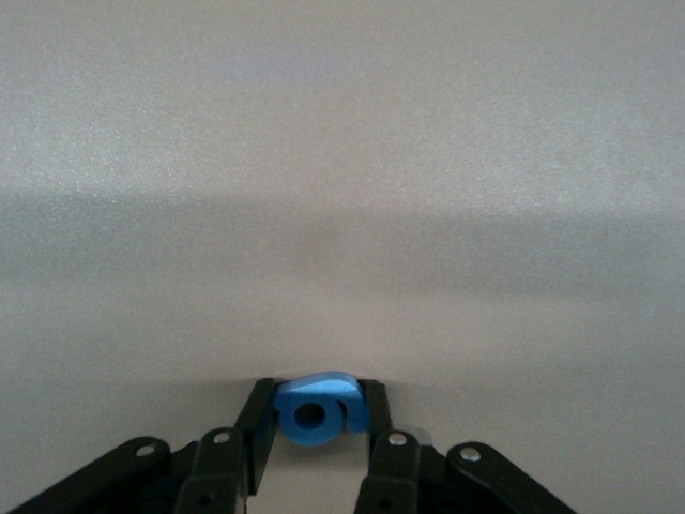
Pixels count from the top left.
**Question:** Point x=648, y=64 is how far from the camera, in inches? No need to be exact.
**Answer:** 6 in

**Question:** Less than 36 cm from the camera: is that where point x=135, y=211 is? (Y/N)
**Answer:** Y

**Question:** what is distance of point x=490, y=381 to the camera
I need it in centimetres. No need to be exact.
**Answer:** 16 cm

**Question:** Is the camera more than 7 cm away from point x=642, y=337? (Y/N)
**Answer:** Y

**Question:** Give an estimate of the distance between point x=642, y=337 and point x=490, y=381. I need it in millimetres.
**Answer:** 61 mm

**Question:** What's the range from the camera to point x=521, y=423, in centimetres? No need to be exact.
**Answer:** 16 cm

